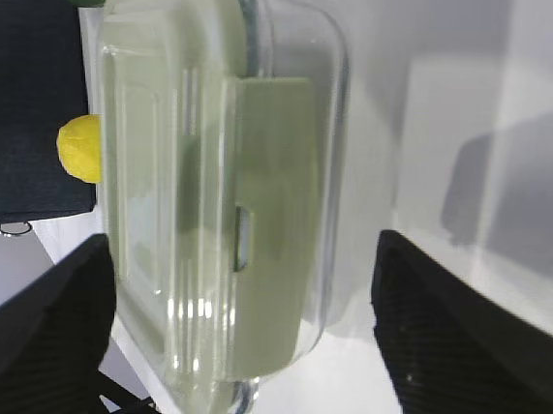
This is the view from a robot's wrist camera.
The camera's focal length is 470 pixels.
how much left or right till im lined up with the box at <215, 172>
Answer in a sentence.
Lining my fingers up with the box at <215, 172> takes a sideways move of 0.006 meters left.

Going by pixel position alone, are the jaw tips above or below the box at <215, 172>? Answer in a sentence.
The jaw tips appear below the box at <215, 172> in the picture.

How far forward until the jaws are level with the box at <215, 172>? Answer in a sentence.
The along-axis distance from the fingertips to the box at <215, 172> works out to 0.015 meters.

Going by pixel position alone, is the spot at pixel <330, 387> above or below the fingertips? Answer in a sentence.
In the photo, the spot at pixel <330, 387> is below the fingertips.

